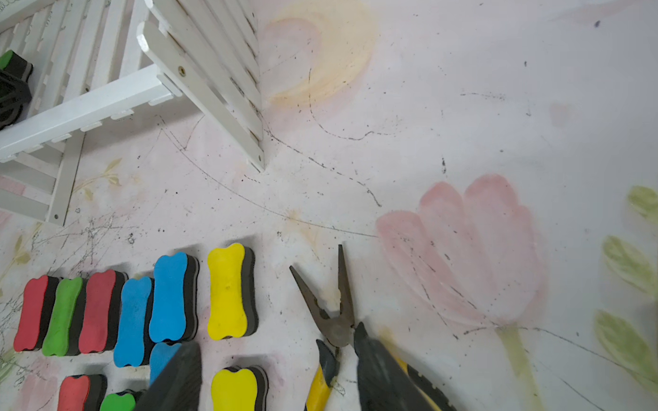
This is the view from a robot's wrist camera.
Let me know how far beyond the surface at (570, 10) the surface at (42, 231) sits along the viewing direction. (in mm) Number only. 79
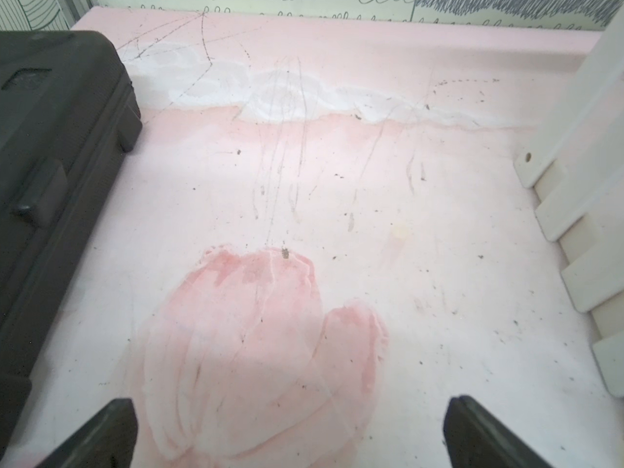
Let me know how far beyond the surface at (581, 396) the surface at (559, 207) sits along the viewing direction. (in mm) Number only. 39
